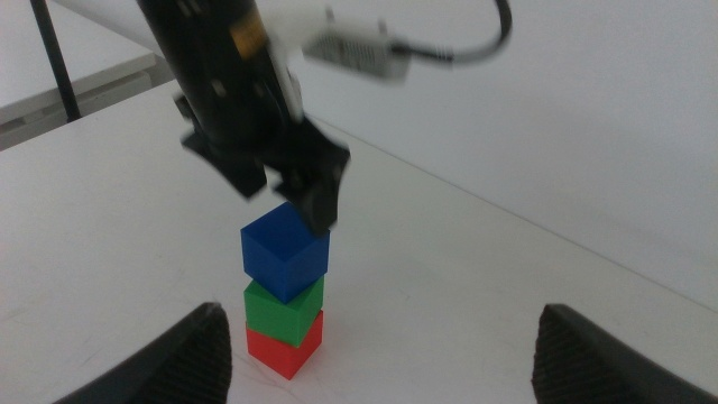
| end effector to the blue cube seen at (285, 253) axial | 0.241 metres. |
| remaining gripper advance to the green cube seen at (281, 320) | 0.263 metres. |
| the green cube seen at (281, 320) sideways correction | Left: 0.073 metres. |
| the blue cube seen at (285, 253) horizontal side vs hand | Left. |
